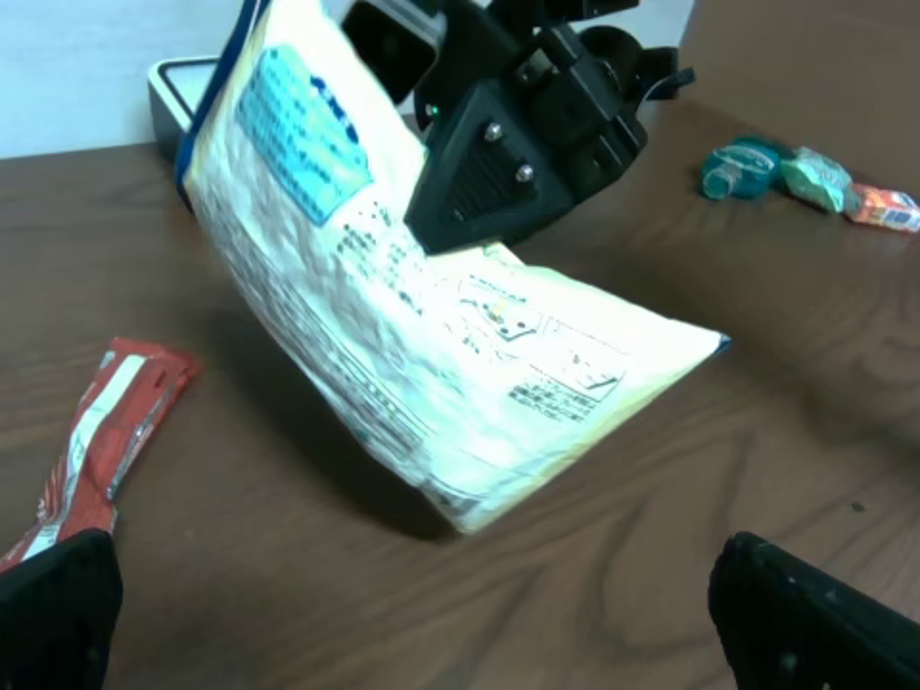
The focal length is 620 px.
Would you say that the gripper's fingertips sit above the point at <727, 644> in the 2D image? yes
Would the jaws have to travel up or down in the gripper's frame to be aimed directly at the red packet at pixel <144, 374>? down
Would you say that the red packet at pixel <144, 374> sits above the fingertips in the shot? yes
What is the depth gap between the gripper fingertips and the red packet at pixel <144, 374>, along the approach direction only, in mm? 242mm
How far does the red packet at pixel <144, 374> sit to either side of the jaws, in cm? left by 15cm
